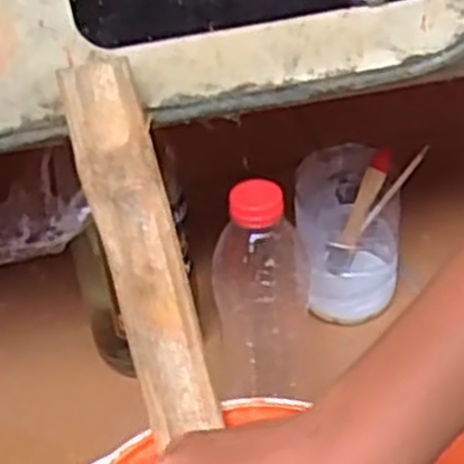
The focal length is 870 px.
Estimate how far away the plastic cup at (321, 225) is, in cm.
71.9
